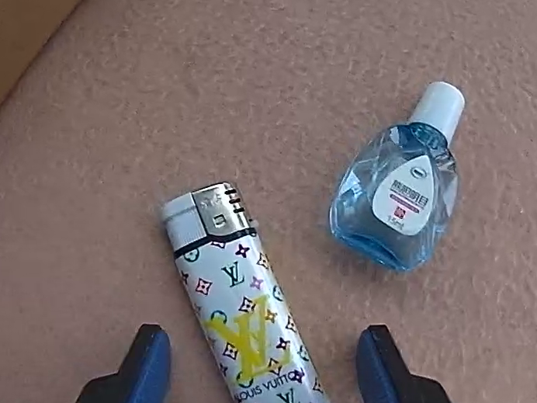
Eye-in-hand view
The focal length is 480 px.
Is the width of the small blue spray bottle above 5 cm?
no
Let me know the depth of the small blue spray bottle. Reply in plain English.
In this image, the depth of the small blue spray bottle is roughly 11.6 cm.
